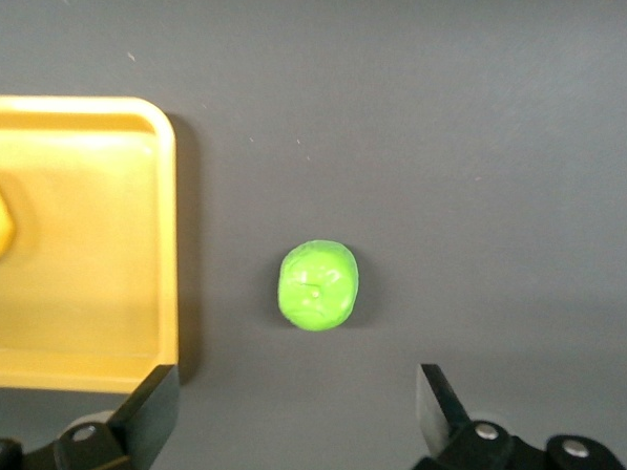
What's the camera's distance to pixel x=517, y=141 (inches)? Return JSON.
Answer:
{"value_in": 14.1}
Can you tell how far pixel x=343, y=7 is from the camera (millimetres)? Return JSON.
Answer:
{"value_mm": 355}
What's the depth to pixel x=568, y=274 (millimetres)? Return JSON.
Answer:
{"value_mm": 366}
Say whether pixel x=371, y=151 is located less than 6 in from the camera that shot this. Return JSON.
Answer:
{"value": false}
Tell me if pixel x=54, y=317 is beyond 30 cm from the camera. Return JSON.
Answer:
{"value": true}
